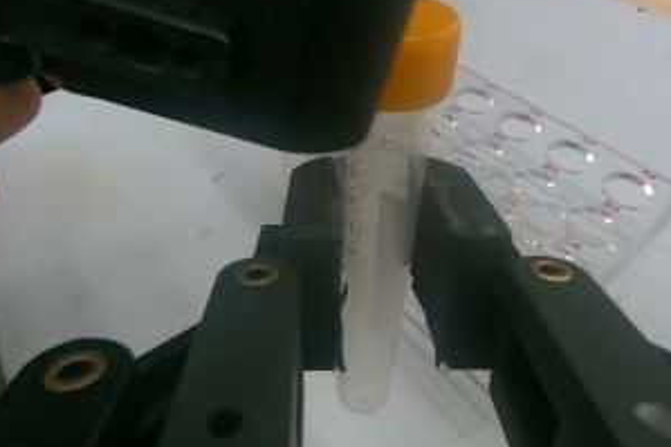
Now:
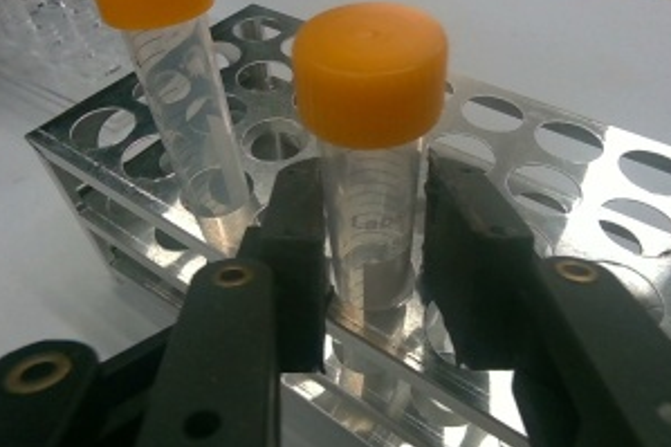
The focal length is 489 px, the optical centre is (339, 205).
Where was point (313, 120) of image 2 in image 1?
moved
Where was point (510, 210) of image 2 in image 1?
on the gripper
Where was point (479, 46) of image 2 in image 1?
out of view
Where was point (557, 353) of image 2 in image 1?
on the gripper
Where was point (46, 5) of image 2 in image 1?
hidden
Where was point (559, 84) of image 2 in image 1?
out of view
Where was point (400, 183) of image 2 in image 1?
moved
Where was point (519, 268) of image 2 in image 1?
on the gripper
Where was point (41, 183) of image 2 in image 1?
out of view
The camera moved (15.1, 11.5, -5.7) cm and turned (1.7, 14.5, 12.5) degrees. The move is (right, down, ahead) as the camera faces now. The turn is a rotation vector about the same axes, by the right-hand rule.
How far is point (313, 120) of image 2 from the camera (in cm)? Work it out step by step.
Match in image 1: it moved, so can't triangulate
Estimated depth ≈ 5.9 cm
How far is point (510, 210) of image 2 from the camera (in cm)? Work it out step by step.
Match in image 1: it moves with the camera, so can't triangulate
Estimated depth ≈ 8.2 cm
